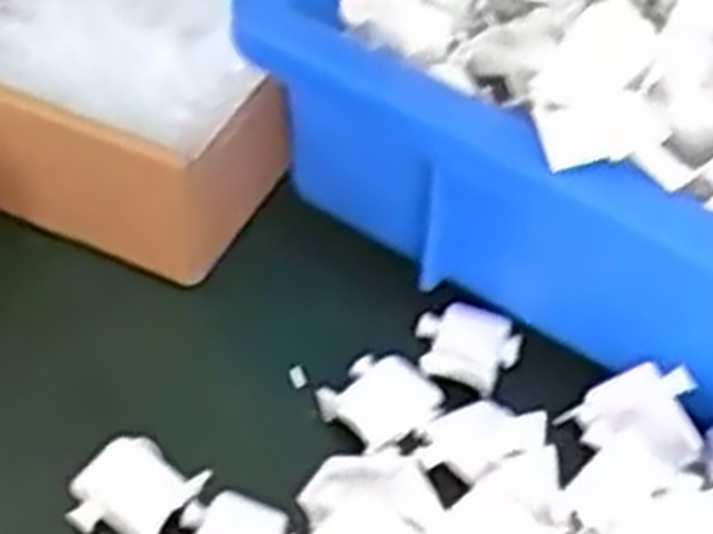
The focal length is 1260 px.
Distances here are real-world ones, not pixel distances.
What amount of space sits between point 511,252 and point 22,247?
0.527ft

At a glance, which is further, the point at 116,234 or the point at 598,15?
the point at 116,234

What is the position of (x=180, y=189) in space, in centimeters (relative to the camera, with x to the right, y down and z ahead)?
(-5.3, -2.3, 37.6)

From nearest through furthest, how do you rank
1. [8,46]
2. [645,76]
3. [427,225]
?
[645,76] → [427,225] → [8,46]

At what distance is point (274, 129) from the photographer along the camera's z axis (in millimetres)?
411

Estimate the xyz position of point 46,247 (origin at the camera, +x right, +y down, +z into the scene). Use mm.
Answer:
(-103, -6, 413)

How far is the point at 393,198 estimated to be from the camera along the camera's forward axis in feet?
1.27

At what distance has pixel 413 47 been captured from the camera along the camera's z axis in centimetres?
37.5

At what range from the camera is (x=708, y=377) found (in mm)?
364

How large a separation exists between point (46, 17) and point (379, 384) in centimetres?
18.3

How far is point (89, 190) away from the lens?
391 mm

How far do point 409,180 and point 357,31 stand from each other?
0.05 metres

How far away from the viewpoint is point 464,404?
0.37 meters

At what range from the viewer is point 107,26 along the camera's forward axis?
0.44 m

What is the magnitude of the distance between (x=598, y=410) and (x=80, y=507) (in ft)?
0.47

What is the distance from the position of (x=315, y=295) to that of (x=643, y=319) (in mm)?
100

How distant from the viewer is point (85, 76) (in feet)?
1.45

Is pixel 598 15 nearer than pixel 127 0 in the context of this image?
Yes

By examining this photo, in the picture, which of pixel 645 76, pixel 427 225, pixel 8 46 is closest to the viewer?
pixel 645 76

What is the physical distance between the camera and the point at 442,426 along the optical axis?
36.5 cm

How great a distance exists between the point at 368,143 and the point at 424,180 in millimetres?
20

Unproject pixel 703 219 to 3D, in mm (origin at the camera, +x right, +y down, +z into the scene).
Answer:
(88, -12, 330)
